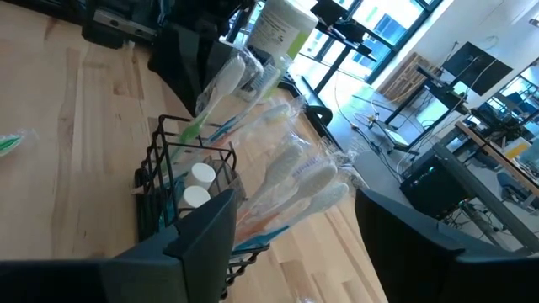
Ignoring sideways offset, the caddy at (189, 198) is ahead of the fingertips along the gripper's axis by 3.6 inches.
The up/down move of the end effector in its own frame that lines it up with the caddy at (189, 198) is 2.1 inches down.
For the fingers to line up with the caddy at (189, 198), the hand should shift 3.0 inches left.
